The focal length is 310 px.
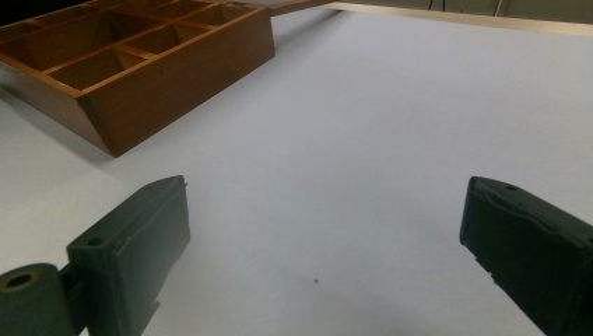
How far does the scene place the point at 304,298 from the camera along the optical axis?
13.5 cm

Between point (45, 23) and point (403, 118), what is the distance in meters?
0.402

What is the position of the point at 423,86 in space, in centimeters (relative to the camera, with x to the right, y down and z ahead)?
(10.6, -6.8, 25.3)

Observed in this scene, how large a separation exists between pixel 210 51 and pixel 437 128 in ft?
0.629

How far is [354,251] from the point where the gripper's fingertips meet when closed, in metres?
0.055

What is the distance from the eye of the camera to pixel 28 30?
339 mm

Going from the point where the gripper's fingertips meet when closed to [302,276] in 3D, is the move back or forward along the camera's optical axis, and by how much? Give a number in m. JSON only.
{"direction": "forward", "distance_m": 0.030}

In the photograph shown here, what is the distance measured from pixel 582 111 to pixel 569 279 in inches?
8.48

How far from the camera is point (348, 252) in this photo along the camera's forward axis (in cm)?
14.9

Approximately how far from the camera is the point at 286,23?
40.1 cm

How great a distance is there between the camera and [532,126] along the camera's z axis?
0.662 ft

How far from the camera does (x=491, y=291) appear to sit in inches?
5.05

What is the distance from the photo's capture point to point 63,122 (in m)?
0.257

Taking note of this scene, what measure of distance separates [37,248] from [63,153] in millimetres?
94

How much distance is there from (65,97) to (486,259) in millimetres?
249

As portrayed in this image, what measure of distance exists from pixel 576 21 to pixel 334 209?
4.574ft

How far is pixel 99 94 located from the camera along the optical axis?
0.199m

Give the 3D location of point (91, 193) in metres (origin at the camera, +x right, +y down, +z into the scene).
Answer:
(-0.135, 0.017, 0.200)

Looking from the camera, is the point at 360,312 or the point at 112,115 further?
the point at 112,115

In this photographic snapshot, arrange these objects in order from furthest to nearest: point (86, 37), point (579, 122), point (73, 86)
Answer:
point (86, 37)
point (73, 86)
point (579, 122)

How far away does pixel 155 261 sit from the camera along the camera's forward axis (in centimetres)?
7.0

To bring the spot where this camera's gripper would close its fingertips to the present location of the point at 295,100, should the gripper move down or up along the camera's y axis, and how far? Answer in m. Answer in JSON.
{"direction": "up", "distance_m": 0.064}

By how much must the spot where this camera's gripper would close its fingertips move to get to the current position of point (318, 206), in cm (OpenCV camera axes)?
(0.4, 1.5, 6.0)

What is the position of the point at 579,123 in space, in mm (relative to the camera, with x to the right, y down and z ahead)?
(187, -29, 199)

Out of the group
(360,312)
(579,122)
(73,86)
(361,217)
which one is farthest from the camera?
(73,86)

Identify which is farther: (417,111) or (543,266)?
(417,111)

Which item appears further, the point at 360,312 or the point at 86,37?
the point at 86,37
